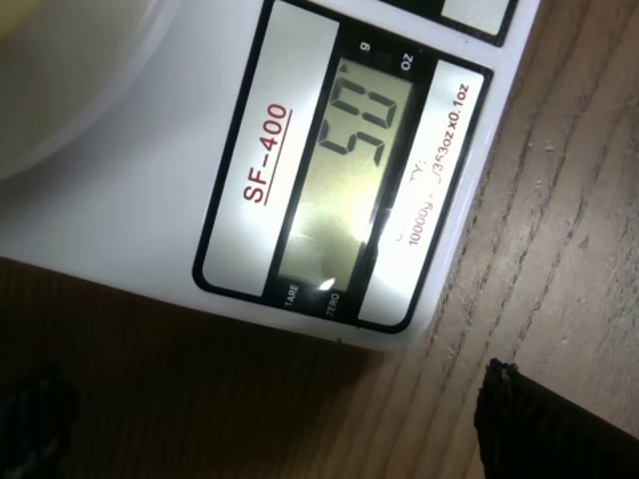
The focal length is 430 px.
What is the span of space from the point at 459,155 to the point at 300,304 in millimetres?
53

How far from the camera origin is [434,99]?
10.5 centimetres

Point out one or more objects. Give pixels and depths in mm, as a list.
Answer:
- lit display (364, 186): 104 mm

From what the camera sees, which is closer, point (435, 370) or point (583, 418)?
point (583, 418)

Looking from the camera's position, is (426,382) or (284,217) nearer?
(284,217)

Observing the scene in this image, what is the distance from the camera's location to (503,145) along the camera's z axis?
0.125 m

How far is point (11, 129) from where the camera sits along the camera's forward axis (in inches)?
3.10

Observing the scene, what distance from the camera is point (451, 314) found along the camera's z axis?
0.130m

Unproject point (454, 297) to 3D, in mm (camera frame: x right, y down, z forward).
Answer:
(39, 17, 130)

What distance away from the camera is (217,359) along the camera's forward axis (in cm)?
12.4

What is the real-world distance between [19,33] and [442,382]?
0.135 metres

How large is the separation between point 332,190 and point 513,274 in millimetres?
64

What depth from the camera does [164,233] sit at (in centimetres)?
9.6

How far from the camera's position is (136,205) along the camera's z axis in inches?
3.69

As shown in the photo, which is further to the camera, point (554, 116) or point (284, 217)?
point (554, 116)

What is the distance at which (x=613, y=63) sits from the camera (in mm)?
126

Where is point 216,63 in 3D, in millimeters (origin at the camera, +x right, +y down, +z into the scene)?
(-22, -38, 92)

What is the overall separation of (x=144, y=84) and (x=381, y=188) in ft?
0.191
